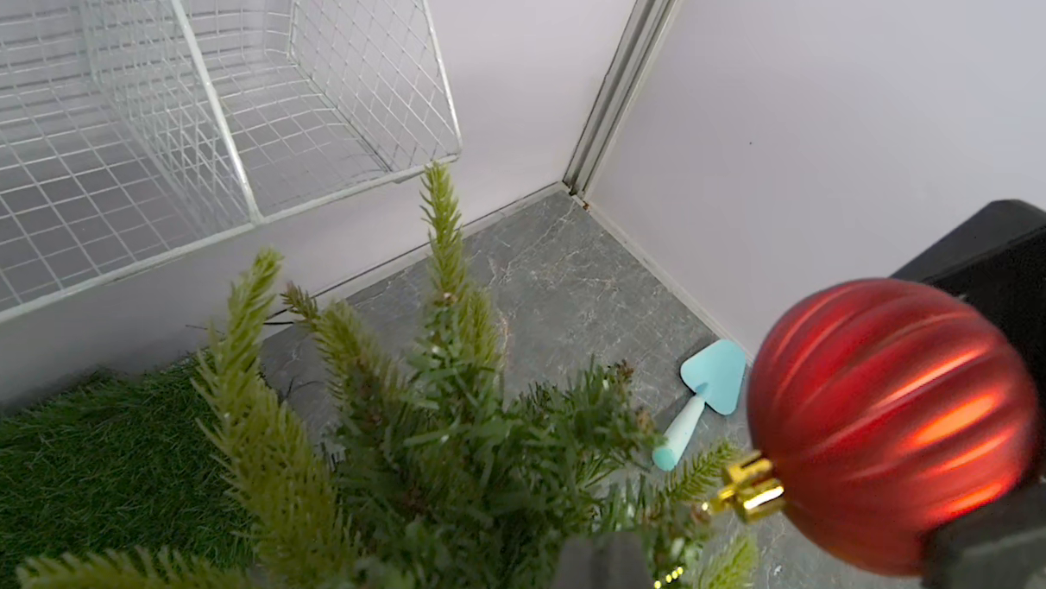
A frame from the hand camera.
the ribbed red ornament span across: 4.9 cm
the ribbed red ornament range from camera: 10.1 cm
